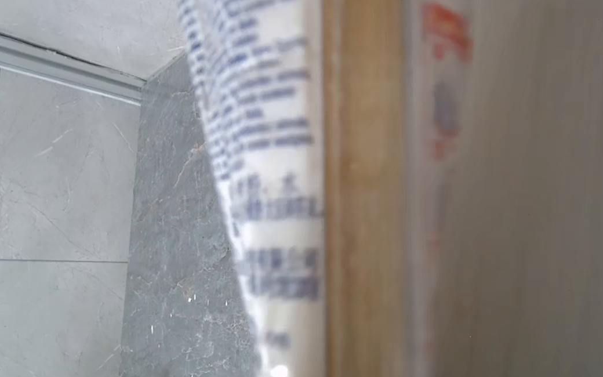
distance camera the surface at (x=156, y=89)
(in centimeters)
59.6 cm.
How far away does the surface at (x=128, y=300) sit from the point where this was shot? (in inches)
24.3 in.
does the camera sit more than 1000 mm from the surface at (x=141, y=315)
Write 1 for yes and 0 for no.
0
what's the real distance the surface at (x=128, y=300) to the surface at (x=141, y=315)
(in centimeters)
7.5 cm.
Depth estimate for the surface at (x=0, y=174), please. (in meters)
0.635 m.
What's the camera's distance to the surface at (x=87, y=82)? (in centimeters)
68.4 cm.
